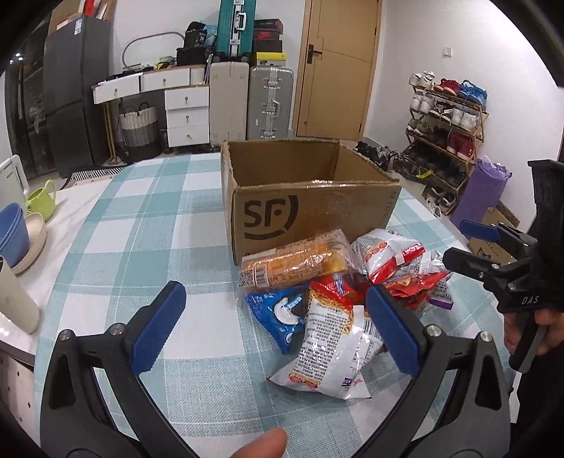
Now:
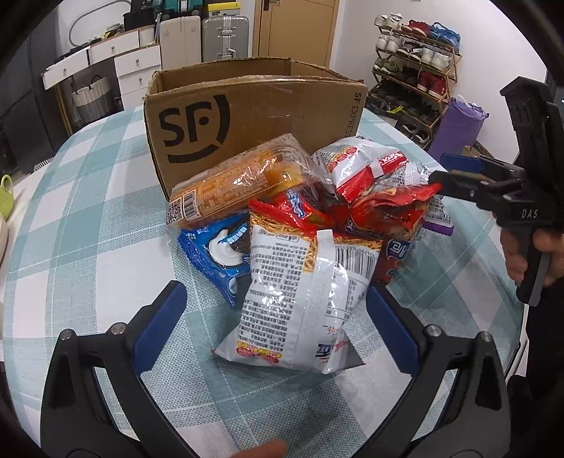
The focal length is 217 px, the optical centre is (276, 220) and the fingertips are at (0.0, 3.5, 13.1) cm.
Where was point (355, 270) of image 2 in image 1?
[374, 335]
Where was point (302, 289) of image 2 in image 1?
[341, 344]
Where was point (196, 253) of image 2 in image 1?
[261, 311]
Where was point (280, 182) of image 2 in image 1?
[331, 270]
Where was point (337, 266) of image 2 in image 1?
[364, 331]
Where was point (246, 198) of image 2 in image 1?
[306, 279]
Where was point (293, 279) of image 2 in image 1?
[335, 337]
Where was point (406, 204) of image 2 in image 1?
[413, 294]
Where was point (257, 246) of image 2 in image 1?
[314, 314]
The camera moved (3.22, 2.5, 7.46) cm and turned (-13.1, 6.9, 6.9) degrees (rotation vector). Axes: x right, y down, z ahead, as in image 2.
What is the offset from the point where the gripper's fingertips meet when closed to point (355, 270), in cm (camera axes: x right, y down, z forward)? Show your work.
In image 1: (374, 335)
Lens distortion: too large to triangulate
Estimated depth: about 12.2 cm
Right of the camera: about 4.7 cm
Down from the camera: about 3.0 cm
From the fingertips = (right, down, depth) - fingertips = (4.7, 3.0, 12.2) - (0.0, 3.5, 13.1) = (4.7, -0.5, -0.9) cm
Would the fingertips close on that exact spot? maybe
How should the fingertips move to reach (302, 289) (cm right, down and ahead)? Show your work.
In image 1: (341, 344)
Lens distortion: too large to triangulate
Estimated depth: about 11.8 cm
Right of the camera: about 1.5 cm
Down from the camera: about 3.9 cm
From the fingertips = (right, down, depth) - fingertips = (1.5, 3.9, 11.8) - (0.0, 3.5, 13.1) = (1.5, 0.4, -1.3) cm
Would the fingertips close on that exact spot? yes
